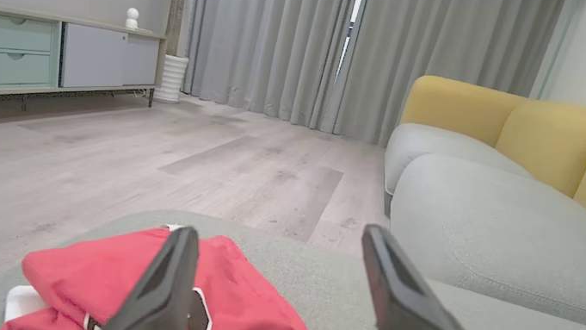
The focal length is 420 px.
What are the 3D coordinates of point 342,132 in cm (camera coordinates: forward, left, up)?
(377.0, -43.1, 28.0)

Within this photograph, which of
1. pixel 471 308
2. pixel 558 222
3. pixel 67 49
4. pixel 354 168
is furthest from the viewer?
pixel 354 168

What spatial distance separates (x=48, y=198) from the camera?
126.1 centimetres

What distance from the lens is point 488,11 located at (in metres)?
3.38

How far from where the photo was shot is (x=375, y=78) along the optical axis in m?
3.64

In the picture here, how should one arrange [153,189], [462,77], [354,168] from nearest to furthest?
[153,189], [354,168], [462,77]

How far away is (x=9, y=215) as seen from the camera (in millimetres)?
1103

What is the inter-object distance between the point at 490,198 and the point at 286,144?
1912mm

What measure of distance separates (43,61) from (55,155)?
23.96 inches

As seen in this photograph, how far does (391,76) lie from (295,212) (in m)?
2.31

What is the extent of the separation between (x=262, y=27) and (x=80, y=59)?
190.4cm

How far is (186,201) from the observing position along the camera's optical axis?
149.4 centimetres

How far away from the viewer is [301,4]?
3.65 meters

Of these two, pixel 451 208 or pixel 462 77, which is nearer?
pixel 451 208

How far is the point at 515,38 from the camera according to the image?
337.3 cm

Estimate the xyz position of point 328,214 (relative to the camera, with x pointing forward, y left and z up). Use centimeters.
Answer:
(172.8, -14.6, -20.4)

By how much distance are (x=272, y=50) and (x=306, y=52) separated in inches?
12.05

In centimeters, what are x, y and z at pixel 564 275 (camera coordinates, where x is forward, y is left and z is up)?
(66.5, -43.5, -17.6)

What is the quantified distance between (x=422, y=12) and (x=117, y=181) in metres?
2.87

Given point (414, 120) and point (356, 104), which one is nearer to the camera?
point (414, 120)

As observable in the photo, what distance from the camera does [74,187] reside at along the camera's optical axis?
138.0cm

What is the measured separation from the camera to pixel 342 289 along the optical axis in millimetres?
400

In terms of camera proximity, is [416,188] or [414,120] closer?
[416,188]
